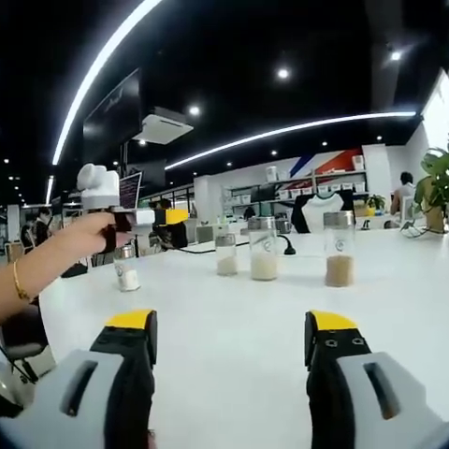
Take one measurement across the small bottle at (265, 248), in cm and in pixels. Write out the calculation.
Actual size ≈ 4.8 cm
Endpoints: (250, 249), (275, 248)
Size in pixels = √((275 - 250)² + (249 - 248)²) = 25 px
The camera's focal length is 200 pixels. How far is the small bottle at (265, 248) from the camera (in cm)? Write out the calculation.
Distance from the camera = focal length × actual size / size in pixels = 200 × 4.8 / 25 = 38.4 cm
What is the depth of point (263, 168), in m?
5.479
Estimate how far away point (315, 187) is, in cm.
467.3
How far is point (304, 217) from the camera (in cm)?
126.6
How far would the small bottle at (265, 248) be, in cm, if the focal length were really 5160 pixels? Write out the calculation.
Distance from the camera = focal length × actual size / size in pixels = 5160 × 4.8 / 25 = 990.7 cm
